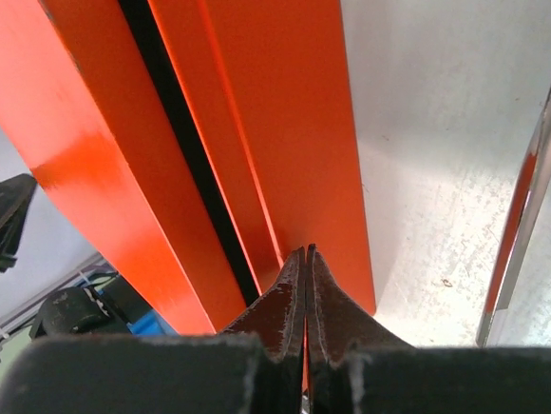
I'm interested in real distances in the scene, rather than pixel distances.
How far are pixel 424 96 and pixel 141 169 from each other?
8.7cm

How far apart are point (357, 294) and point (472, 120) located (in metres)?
0.11

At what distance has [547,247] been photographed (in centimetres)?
12.1

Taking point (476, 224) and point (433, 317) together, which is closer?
point (476, 224)

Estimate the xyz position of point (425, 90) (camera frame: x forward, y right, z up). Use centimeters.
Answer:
(12.2, 4.6, 3.6)

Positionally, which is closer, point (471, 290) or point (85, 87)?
point (85, 87)

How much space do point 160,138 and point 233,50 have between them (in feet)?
0.11

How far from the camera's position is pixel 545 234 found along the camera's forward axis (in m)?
0.12

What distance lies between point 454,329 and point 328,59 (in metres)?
0.13

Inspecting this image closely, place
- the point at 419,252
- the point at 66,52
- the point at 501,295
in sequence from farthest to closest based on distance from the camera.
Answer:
the point at 419,252 → the point at 501,295 → the point at 66,52

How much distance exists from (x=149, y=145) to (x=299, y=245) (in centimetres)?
6.2

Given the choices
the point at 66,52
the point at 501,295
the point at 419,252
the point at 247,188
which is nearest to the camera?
the point at 66,52

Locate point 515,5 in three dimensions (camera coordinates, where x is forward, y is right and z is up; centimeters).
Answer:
(9.2, 5.7, 4.8)

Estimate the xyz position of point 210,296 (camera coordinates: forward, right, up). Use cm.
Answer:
(15.1, -2.3, -3.2)

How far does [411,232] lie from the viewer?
163 millimetres

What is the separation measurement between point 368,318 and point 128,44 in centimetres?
8.7

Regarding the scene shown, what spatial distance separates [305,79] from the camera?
0.420 feet

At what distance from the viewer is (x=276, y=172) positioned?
0.13m

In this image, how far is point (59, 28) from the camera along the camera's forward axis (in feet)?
0.32

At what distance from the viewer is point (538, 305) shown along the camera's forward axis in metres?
0.14

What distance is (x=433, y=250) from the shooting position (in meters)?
0.16

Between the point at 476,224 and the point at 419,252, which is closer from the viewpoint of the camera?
the point at 476,224

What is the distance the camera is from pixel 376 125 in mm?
145
